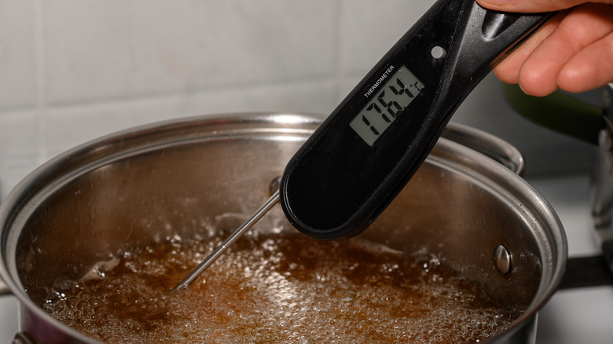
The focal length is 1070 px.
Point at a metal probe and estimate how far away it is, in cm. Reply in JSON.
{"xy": [229, 241], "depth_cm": 46.0}
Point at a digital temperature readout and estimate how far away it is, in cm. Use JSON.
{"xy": [387, 105], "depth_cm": 41.1}
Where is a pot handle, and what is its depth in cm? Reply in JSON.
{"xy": [486, 146], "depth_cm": 48.8}
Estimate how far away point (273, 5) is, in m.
0.56
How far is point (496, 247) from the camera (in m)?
0.47
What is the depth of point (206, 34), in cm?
55.4
